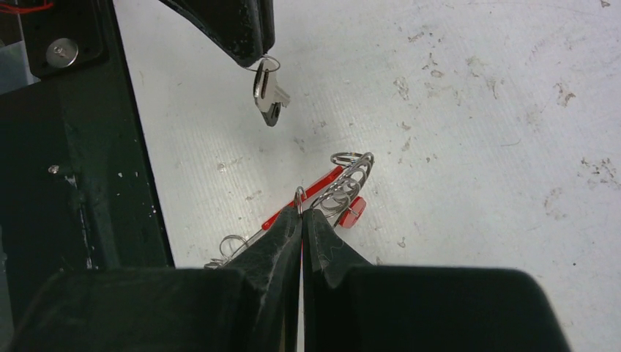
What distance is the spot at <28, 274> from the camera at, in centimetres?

26.0

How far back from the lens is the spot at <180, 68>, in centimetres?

28.7

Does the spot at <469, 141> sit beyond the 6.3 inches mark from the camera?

Yes

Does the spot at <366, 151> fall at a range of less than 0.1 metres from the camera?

No

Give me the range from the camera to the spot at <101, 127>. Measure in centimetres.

28.1

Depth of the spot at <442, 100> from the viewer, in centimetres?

26.8

